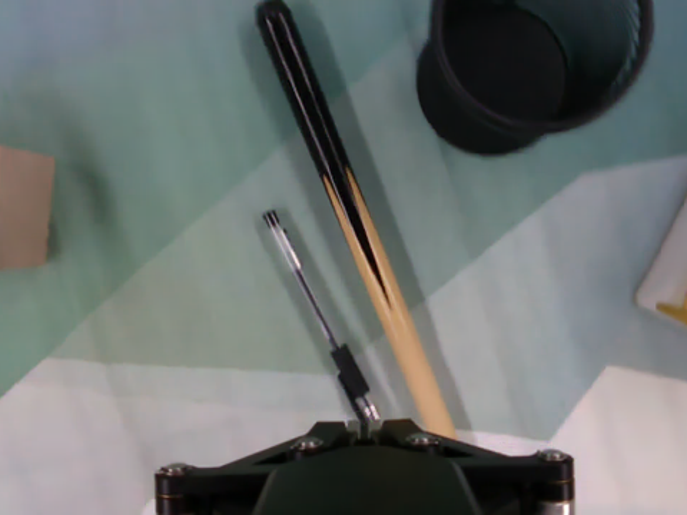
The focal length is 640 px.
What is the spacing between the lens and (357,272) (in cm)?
35.9

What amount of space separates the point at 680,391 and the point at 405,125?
21.6 centimetres

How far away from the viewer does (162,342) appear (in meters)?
0.363

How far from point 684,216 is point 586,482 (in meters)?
0.158

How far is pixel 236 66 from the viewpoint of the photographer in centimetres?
35.4

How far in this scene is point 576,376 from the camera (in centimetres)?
36.0

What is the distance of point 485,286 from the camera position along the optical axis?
358 millimetres

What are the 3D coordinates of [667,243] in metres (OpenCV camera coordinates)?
(0.176, -0.007, 0.346)

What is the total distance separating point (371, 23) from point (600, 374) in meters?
0.232

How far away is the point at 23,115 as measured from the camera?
14.08 inches

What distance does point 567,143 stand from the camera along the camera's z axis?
35.2 centimetres

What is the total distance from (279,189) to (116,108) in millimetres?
97

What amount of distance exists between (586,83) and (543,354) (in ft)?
0.481

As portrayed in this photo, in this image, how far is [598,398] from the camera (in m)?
0.360

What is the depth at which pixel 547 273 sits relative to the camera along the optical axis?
35.7 centimetres

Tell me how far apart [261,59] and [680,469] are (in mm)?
329

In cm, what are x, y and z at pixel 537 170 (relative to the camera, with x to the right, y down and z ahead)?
(10.7, -4.8, 35.4)

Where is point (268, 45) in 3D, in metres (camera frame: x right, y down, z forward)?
(-0.039, -0.110, 0.339)
